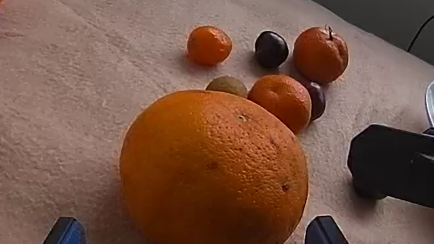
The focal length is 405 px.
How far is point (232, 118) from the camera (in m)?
0.139
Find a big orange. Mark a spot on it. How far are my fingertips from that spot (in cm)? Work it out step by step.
Where the fingertips would meet: at (196, 223), depth ≈ 13.1 cm
Big orange: at (212, 178), depth ≈ 12.4 cm
Ahead = object depth - fingertip depth = 12.4 - 13.1 = -0.7 cm
Right of the fingertips ≈ 0.5 cm
Down from the fingertips ≈ -1.6 cm
Total distance = sqrt(ahead^2 + right^2 + down^2) = sqrt((-0.7)^2 + 0.5^2 + (-1.6)^2) = 1.8 cm
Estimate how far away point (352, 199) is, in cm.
21.5
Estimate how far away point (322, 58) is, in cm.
26.9
